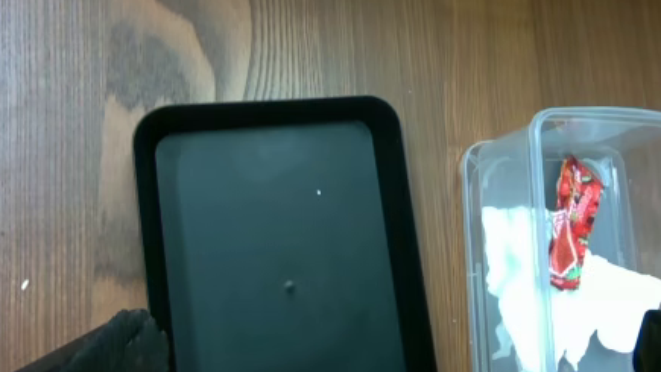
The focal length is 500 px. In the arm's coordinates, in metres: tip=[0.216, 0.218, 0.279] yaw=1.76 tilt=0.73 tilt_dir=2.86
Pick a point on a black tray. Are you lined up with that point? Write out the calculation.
Black tray: at (278, 252)
Where the gripper would land, going straight down: (246, 273)
Gap right in the image ≈ 0.023 m
Gap up in the image ≈ 0.015 m
Image right, in the arm's axes = (cos(yaw), sin(yaw)) = (cos(1.76), sin(1.76)) = (-0.188, 0.982)
Image up, in the arm's axes = (-sin(yaw), cos(yaw)) = (-0.982, -0.188)
Move = gap right · image right + gap up · image up = 0.023 · (-0.188, 0.982) + 0.015 · (-0.982, -0.188) = (-0.019, 0.020) m
Target = tip + move = (0.216, 0.218) + (-0.019, 0.020) = (0.197, 0.238) m
Length of the move = √((-0.019)² + 0.020²) = 0.028 m
Lined up (within 0.02 m)? 0.028 ≥ 0.02, so no
